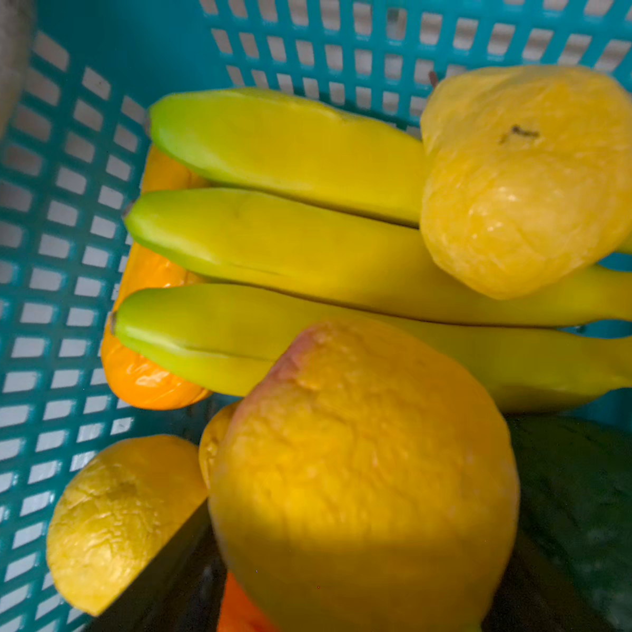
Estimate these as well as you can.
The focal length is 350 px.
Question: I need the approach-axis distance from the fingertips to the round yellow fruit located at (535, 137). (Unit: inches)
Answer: 0.7 inches

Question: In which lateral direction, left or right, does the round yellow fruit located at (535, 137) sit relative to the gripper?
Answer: Right

